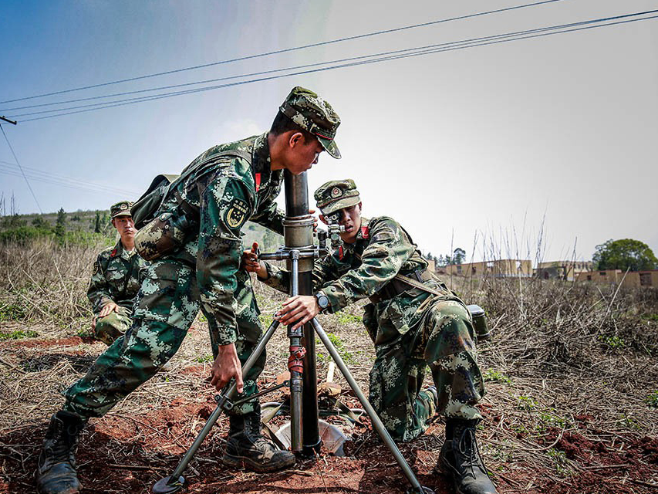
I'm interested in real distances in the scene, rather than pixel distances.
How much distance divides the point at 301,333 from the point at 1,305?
740 cm

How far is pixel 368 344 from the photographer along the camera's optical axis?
6301mm

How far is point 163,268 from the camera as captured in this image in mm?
2428

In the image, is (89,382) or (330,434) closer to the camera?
(89,382)

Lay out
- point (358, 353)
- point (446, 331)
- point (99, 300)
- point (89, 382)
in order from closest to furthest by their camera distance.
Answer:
point (89, 382)
point (446, 331)
point (99, 300)
point (358, 353)

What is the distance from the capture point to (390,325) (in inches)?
128

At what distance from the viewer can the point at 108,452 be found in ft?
8.69

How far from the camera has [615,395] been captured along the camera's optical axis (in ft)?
14.3

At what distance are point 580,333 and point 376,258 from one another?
476 centimetres

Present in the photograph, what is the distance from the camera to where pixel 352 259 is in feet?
11.7

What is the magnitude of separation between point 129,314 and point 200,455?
2484 mm

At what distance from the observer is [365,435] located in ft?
10.2

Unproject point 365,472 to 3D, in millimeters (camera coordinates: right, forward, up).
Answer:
(208, 2475, -1339)

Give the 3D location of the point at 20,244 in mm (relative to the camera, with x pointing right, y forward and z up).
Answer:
(-9935, 12593, 93)

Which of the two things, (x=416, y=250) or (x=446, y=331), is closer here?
(x=446, y=331)

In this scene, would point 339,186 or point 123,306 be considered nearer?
point 339,186

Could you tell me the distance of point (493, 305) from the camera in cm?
736

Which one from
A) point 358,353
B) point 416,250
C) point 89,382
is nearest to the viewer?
point 89,382

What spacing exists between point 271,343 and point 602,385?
401 centimetres

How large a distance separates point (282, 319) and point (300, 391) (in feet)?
1.44

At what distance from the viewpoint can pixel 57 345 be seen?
532 centimetres

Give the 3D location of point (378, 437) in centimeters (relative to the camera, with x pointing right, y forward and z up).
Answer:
(36, 312, -142)

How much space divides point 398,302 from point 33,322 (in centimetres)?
647
